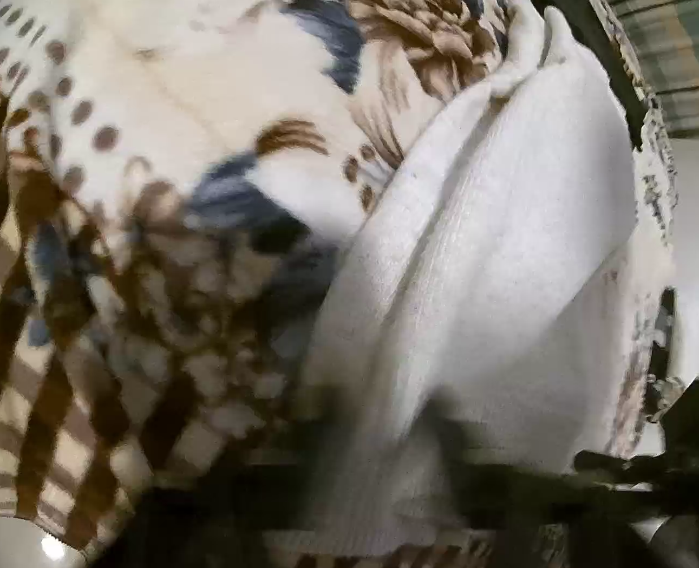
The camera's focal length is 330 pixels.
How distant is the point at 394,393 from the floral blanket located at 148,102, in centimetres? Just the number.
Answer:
14.8
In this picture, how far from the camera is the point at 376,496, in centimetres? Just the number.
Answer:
12.1
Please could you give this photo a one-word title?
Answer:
Textiles
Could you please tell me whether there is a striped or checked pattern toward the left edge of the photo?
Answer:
Yes, in brown and cream.
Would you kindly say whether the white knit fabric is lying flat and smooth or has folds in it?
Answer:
It has folds in it.
